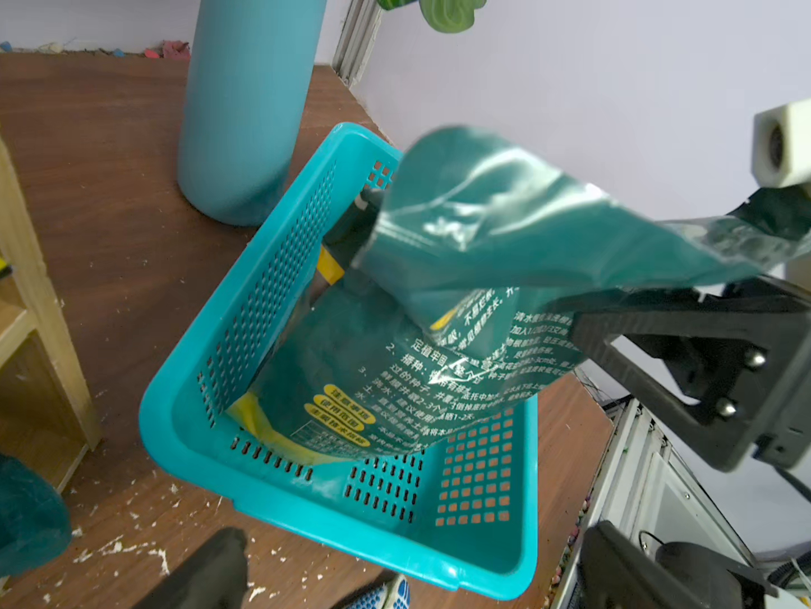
The arm's lateral step to align the jaws with the basket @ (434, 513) is 2.4 cm to the right.
The gripper-frame move from the fingertips to the pale blue vase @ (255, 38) is 10.6 cm to the left, 13.9 cm up and 26.1 cm forward.
The forward distance from the fingertips along the gripper's axis to the basket is 16.0 cm.
